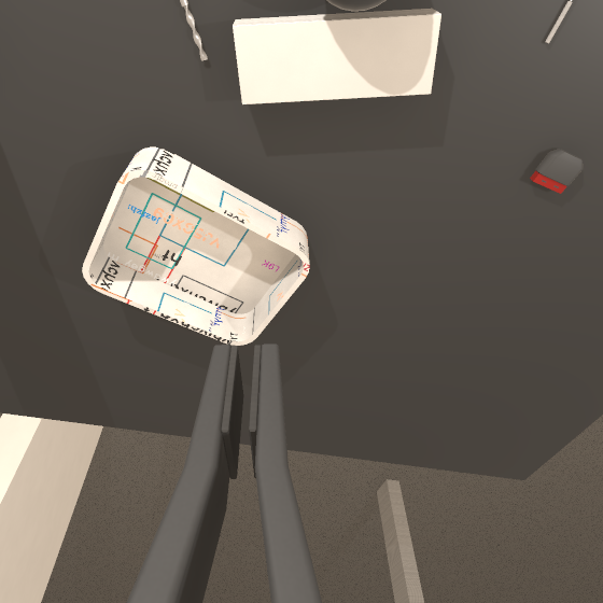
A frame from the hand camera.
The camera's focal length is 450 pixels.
The distance from the camera to the plug seen at x=558, y=170 exceeds that to the block seen at x=336, y=55 by 3 in.
Comparing the surface at x=23, y=28 and the tray seen at x=195, y=250, the smaller distance from the camera belongs to the surface at x=23, y=28.
Of the surface at x=467, y=305 and the surface at x=184, y=55, the one nearer the lens is the surface at x=184, y=55.
The photo places the surface at x=510, y=498 at a depth of 96 in.
Measured in 3D, the distance from the plug seen at x=558, y=170 to the tray seen at x=195, y=250 is 13 in.
The distance of the surface at x=16, y=465 from the block seen at x=336, y=55 is about 39 in.
